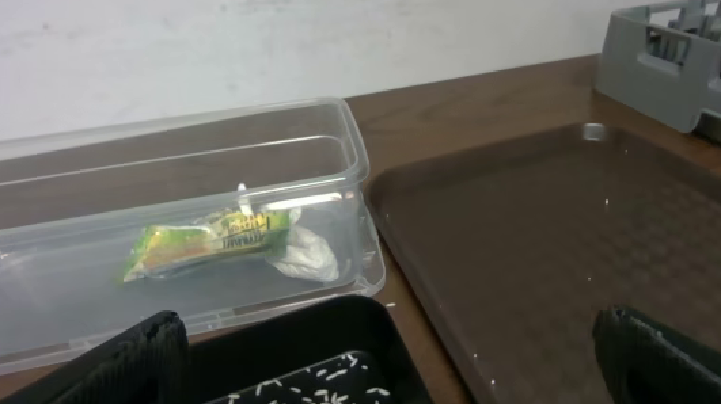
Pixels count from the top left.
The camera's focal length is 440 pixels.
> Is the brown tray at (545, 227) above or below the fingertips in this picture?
above
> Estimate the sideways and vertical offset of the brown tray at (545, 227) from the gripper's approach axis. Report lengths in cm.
right 13.0 centimetres; down 12.6 centimetres
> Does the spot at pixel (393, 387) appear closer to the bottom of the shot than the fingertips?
yes
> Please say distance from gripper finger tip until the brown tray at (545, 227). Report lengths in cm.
about 29.8 centimetres
